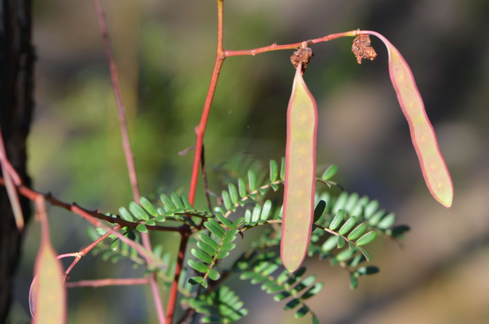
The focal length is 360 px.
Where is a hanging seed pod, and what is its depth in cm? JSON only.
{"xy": [300, 171], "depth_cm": 10.1}
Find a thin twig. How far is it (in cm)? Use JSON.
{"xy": [288, 46], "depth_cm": 10.6}
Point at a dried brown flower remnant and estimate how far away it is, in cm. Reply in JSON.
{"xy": [302, 56], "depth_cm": 10.7}
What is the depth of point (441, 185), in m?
0.111
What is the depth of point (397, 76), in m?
0.109
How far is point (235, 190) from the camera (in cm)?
14.7
